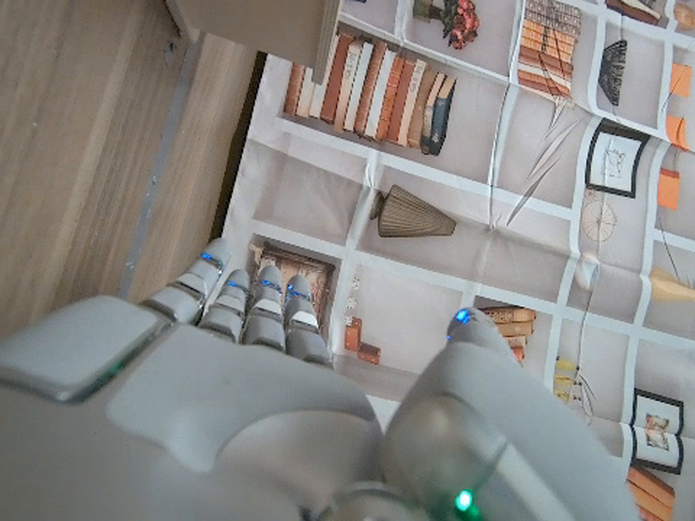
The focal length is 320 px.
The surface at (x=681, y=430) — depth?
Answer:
58.0 cm
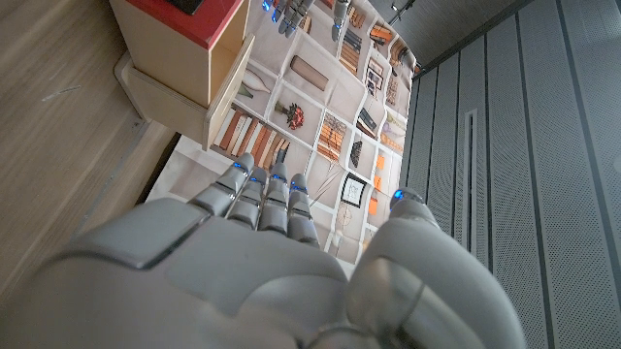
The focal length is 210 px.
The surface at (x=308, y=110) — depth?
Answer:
81.1 cm
